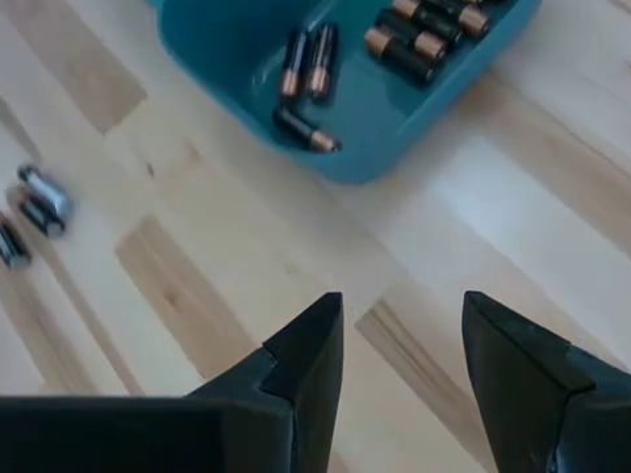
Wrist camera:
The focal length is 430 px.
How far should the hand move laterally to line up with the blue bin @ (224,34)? Left: 9.1 centimetres
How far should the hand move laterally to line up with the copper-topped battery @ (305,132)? Left: 4.4 centimetres
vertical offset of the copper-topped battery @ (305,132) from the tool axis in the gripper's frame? Up: 2.7 centimetres
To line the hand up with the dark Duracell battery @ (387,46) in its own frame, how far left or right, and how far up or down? Right: 0.6 centimetres and up: 7.6 centimetres
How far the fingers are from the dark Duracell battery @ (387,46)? 20.3 centimetres
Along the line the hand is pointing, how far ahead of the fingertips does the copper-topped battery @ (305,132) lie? 17.1 centimetres
